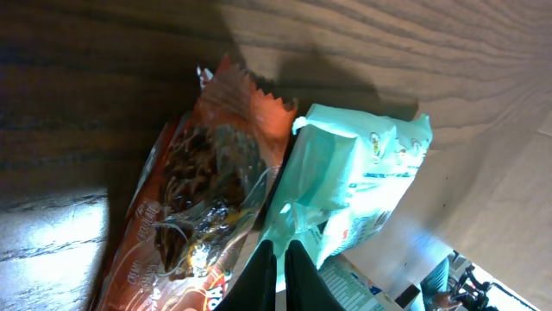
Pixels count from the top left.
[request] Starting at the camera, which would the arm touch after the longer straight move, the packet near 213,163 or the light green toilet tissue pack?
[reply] The light green toilet tissue pack
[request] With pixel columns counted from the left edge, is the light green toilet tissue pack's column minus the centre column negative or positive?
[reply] Positive
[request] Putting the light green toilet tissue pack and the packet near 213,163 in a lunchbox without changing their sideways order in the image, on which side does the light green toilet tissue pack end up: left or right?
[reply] Right
